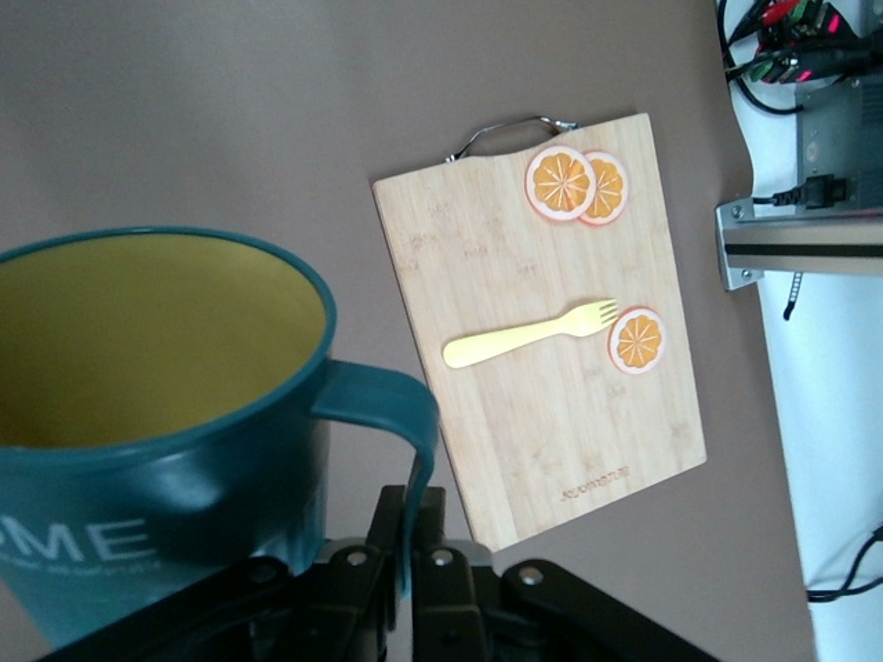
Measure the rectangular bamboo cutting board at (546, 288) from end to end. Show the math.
True size ≈ 32.1 cm
Edge pixels: (511, 154), (603, 505)
Apparent size = √((603 - 511)² + (505 - 154)²) = 363 px
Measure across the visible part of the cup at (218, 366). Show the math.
True size ≈ 7.9 cm
Edge pixels: (218, 232), (218, 568)
Apparent size = 568 - 232 = 336 px
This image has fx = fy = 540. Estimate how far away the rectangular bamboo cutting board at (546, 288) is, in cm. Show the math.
Depth = focal length · true size / apparent size = 540 · 32.1 / 363 = 47.8 cm
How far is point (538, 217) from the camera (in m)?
0.430
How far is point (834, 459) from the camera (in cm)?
59.1
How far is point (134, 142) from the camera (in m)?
0.363
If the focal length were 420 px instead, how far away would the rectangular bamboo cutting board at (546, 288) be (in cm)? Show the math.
Depth = focal length · true size / apparent size = 420 · 32.1 / 363 = 37.1 cm
